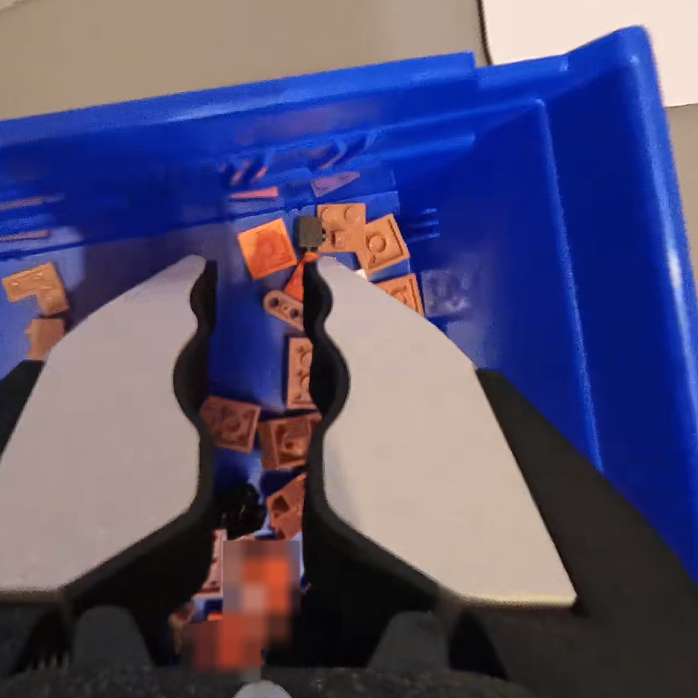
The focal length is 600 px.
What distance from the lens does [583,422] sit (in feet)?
0.50

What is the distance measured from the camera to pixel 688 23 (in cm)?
23.3

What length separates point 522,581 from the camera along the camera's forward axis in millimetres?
71

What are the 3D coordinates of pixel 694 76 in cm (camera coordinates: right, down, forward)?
(12.5, -10.3, 23.7)

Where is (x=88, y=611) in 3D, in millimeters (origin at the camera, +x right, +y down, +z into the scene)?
(-27, 27, 60)

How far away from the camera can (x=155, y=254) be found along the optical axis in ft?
0.61

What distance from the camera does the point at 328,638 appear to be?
0.693 feet

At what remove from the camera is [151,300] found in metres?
0.10

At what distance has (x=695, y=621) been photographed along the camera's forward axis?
0.07 metres

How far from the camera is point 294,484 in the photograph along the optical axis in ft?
0.68

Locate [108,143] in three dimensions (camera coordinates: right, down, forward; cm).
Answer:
(-4.4, -3.7, 9.8)

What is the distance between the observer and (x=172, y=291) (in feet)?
0.35
